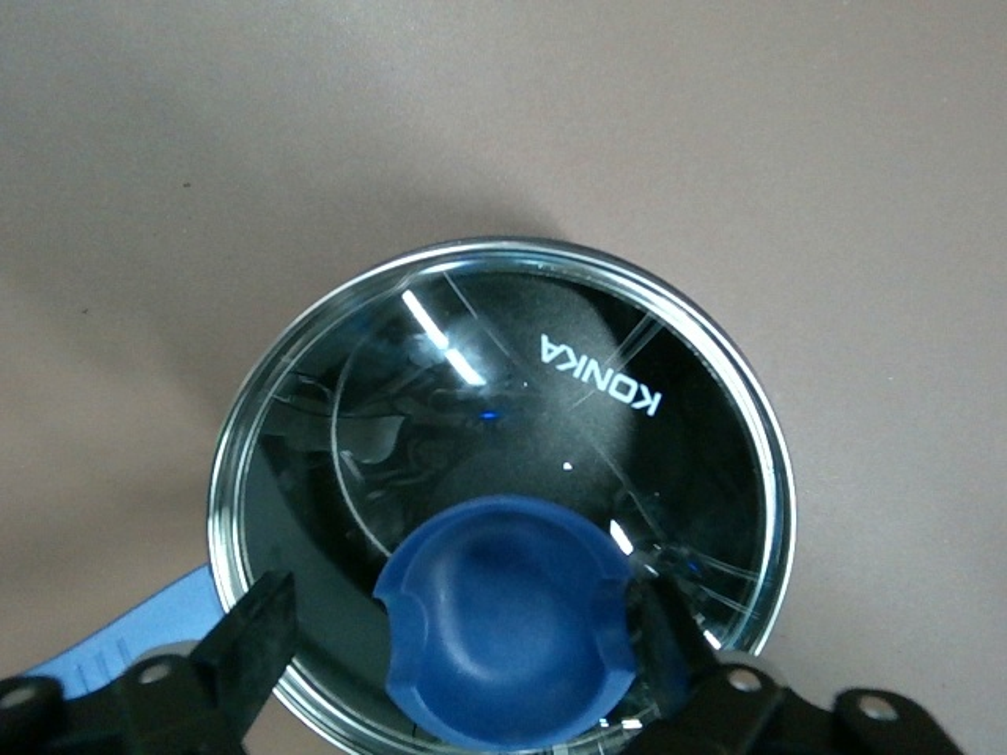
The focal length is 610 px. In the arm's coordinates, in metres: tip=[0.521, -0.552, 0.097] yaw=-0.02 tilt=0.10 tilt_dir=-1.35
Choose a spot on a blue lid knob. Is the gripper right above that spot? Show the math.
Blue lid knob: at (504, 614)
Spot straight below the gripper: (470, 614)
Error right in the picture ≈ 0.010 m
Error up in the picture ≈ 0.008 m
Picture right, in the arm's axes = (cos(yaw), sin(yaw)) = (cos(-0.02), sin(-0.02)) = (1.000, -0.020)
Picture up, in the arm's axes = (-sin(yaw), cos(yaw)) = (0.020, 1.000)
Move = error right * picture right + error up * picture up = 0.010 * (1.000, -0.020) + 0.008 * (0.020, 1.000) = (0.010, 0.008) m
Goal = tip + move = (0.521, -0.552) + (0.010, 0.008) = (0.531, -0.544) m
Length of the move = sqrt(0.010^2 + 0.008^2) = 0.013 m
Lined up (within 0.02 m)? 0.013 < 0.02, so yes
